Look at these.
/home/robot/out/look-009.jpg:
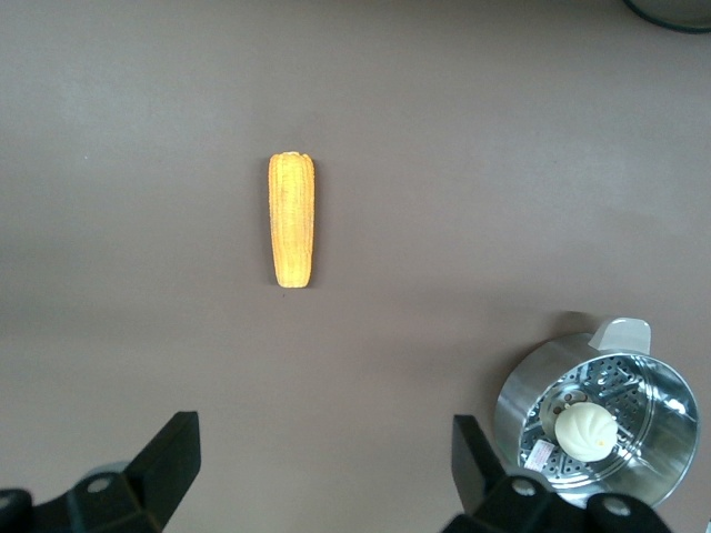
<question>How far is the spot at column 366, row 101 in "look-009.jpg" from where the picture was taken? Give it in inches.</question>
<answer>19.8 inches</answer>
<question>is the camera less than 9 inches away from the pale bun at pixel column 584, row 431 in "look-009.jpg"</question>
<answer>no</answer>
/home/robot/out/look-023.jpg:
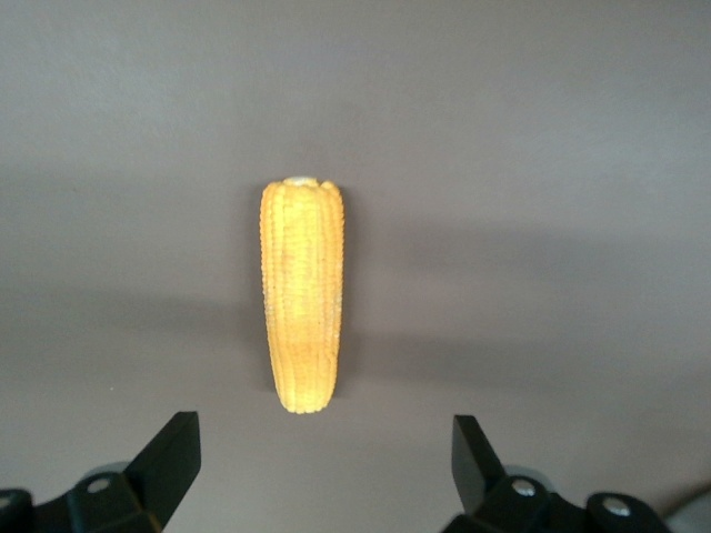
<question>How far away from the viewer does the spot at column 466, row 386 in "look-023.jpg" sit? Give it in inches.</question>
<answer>12.7 inches</answer>
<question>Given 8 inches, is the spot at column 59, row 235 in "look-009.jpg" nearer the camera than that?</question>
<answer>no</answer>
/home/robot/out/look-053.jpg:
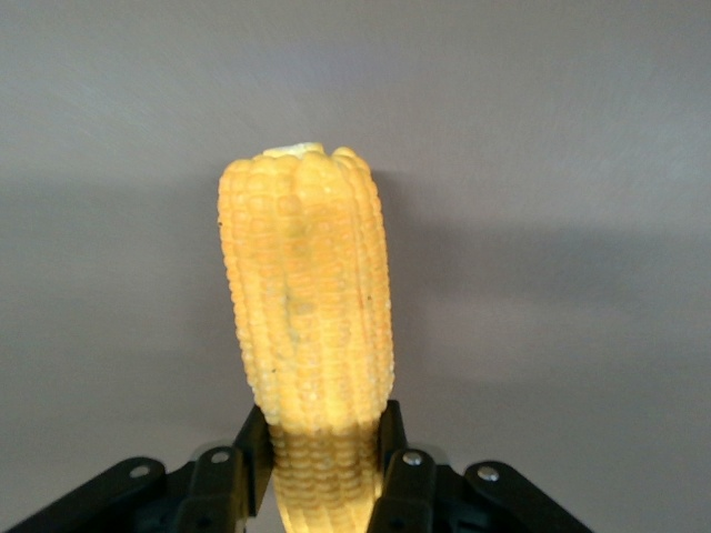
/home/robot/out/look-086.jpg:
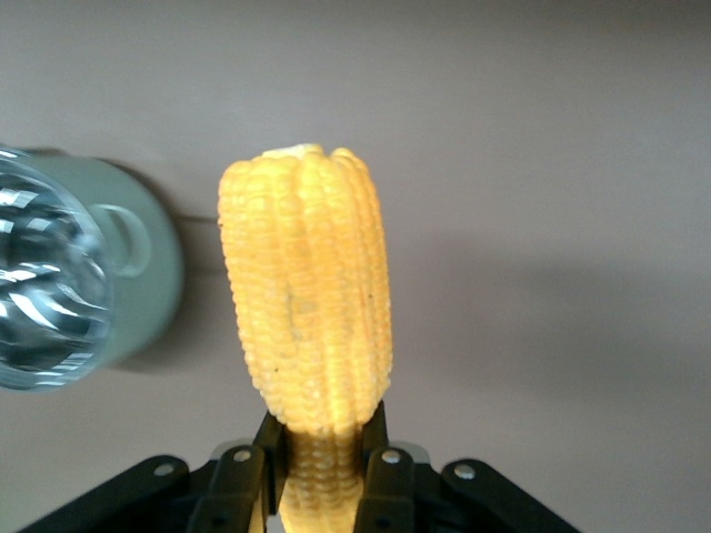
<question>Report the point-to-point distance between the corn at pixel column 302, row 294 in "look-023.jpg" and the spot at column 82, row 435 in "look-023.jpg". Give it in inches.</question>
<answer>8.8 inches</answer>
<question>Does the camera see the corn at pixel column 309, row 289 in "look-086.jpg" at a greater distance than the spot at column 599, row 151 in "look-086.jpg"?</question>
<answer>no</answer>
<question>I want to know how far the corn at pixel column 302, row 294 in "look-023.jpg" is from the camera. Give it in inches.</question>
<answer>10.0 inches</answer>
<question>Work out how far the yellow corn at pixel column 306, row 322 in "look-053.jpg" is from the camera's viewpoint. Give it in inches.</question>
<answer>4.9 inches</answer>
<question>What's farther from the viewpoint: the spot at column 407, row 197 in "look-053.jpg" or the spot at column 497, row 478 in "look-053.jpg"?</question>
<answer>the spot at column 407, row 197 in "look-053.jpg"</answer>
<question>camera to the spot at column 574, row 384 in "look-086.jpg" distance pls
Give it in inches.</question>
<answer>19.2 inches</answer>
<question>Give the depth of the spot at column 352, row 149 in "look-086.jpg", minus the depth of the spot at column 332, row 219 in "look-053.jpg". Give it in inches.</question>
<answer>13.9 inches</answer>
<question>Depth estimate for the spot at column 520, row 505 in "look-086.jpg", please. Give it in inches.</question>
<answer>3.8 inches</answer>
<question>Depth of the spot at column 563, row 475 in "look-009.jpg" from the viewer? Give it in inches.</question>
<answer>24.2 inches</answer>
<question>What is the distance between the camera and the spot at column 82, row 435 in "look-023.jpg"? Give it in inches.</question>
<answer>12.9 inches</answer>
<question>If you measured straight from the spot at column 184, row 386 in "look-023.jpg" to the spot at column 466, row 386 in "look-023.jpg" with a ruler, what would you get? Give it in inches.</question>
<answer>8.3 inches</answer>
